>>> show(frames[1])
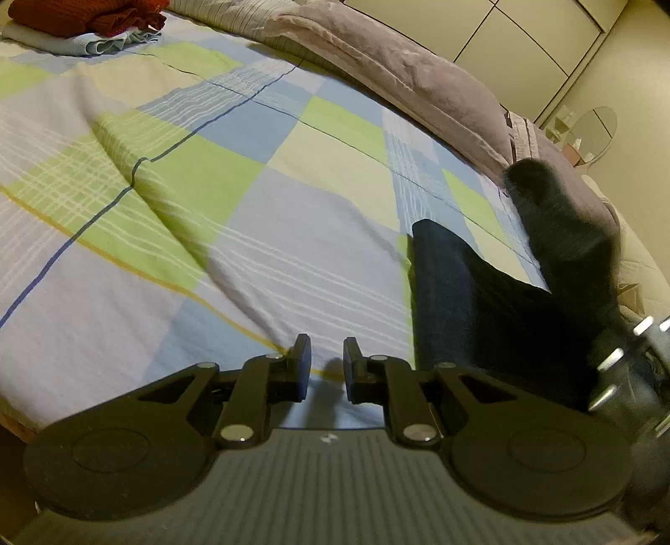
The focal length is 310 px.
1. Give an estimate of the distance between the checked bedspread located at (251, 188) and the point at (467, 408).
21.9 cm
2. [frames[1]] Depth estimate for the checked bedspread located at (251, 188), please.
23.8 cm
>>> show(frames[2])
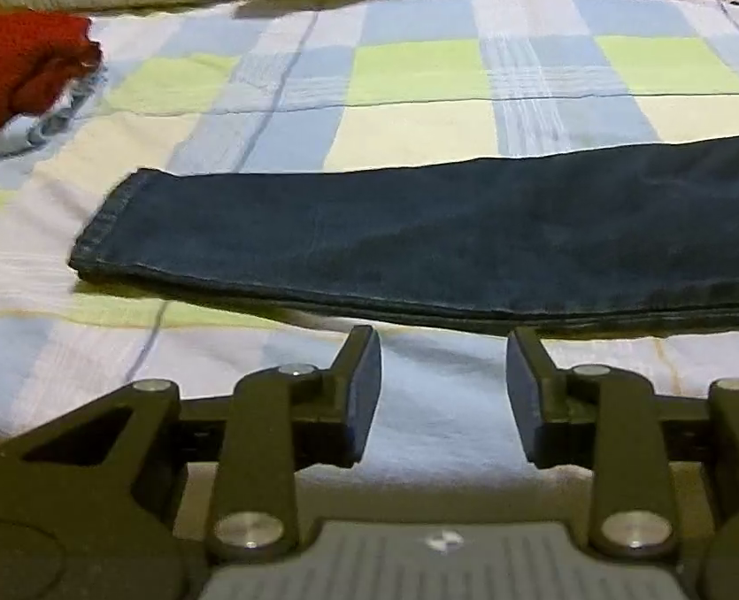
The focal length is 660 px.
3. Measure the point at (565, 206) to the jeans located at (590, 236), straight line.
3.6 cm
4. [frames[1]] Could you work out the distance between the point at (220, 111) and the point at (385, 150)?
27.7 cm
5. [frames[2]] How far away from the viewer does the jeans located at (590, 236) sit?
40.4 cm
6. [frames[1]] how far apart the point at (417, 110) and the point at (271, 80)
37.4 cm
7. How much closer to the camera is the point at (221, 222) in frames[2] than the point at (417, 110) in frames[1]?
20.6 cm
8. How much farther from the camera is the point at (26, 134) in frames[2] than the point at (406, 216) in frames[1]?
25.6 cm
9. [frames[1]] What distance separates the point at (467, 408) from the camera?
6.4 cm
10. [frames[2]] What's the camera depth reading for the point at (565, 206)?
43.1 cm
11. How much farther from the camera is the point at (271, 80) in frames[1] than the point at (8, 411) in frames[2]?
11.8 cm
